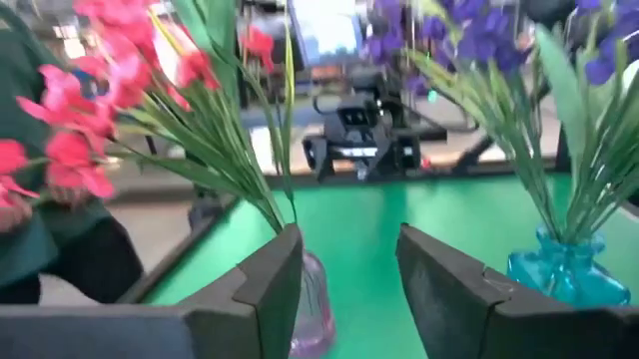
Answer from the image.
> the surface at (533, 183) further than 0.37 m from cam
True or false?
false
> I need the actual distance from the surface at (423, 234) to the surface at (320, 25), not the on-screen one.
1.119 m
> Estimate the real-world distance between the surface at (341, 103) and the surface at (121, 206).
3.129 m
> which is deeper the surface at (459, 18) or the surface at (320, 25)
the surface at (320, 25)
